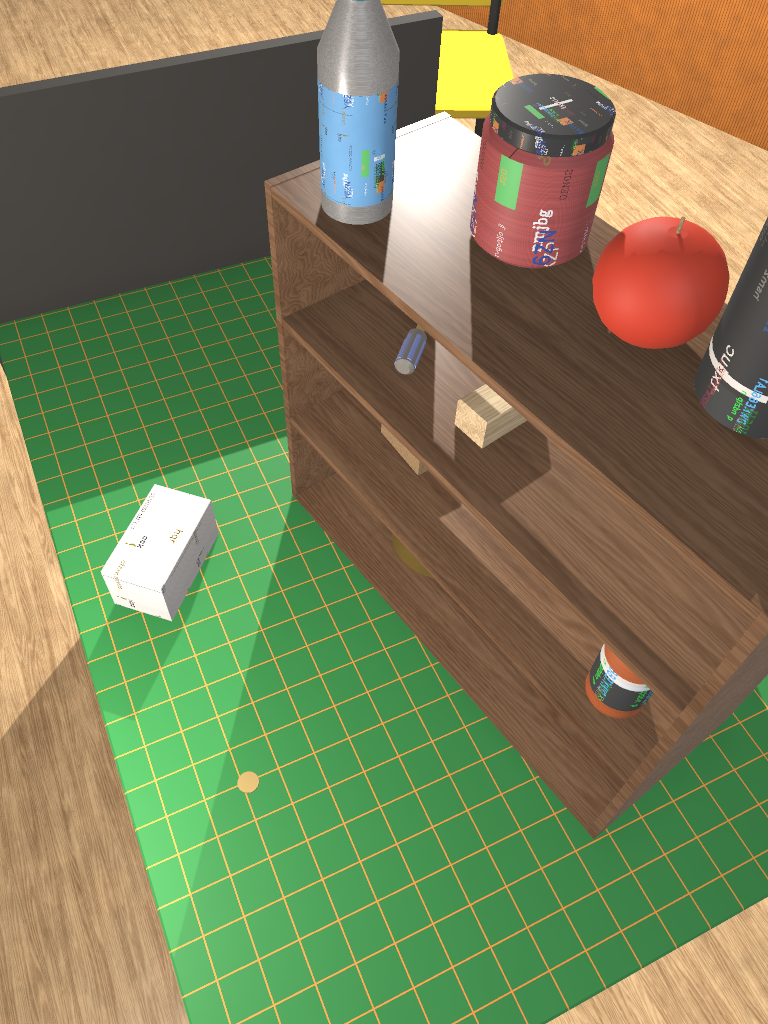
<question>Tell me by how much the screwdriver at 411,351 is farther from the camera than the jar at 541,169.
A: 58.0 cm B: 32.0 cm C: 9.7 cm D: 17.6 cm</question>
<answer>D</answer>
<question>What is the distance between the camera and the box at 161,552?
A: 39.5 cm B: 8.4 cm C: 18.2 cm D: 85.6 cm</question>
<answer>D</answer>
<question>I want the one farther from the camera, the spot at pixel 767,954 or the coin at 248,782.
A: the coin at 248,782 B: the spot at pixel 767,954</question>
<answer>B</answer>
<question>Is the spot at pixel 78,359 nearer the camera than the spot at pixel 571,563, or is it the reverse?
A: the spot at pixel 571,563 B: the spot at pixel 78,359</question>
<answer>A</answer>
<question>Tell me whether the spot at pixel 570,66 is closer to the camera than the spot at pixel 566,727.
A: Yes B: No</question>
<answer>B</answer>
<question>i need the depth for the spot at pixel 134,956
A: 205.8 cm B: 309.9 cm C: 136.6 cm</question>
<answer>C</answer>
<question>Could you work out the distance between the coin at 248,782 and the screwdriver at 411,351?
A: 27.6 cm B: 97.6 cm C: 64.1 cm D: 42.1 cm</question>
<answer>D</answer>
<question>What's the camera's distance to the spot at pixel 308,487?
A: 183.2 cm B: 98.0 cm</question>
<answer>B</answer>
